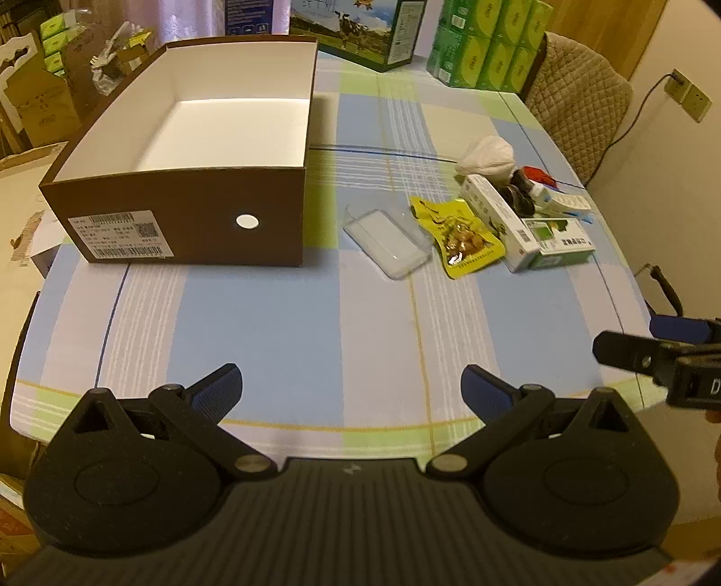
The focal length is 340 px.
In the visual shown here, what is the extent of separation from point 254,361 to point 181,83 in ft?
1.408

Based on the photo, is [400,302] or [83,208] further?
[400,302]

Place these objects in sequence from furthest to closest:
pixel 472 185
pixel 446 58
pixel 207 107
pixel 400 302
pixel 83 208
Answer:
pixel 446 58
pixel 207 107
pixel 472 185
pixel 400 302
pixel 83 208

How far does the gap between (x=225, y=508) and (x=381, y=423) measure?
219mm

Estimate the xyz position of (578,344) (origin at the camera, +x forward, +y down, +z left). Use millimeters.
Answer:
(312, 58, -249)

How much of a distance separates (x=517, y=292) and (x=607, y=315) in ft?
0.484

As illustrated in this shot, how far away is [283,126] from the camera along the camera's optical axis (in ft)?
1.346

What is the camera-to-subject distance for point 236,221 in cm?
24.2

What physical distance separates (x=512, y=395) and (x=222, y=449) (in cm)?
8.5

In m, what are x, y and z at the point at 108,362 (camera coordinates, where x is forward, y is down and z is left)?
(0.234, 0.062, 0.219)

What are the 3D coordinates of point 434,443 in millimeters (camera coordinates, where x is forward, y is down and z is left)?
(248, 123, -64)

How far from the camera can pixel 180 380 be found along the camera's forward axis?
245 millimetres

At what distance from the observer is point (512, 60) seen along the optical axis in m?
0.537

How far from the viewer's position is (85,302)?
0.255m

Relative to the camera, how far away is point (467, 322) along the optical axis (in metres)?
0.309

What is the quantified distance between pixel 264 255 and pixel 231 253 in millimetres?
29

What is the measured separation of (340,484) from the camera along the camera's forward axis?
5.6 cm

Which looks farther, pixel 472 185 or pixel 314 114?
pixel 314 114

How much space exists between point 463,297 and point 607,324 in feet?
0.687

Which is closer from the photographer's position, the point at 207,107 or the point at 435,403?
the point at 435,403

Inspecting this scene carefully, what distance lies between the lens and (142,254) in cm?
26.4

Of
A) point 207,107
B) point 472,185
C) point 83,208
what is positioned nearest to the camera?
point 83,208

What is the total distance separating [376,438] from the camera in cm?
24.5
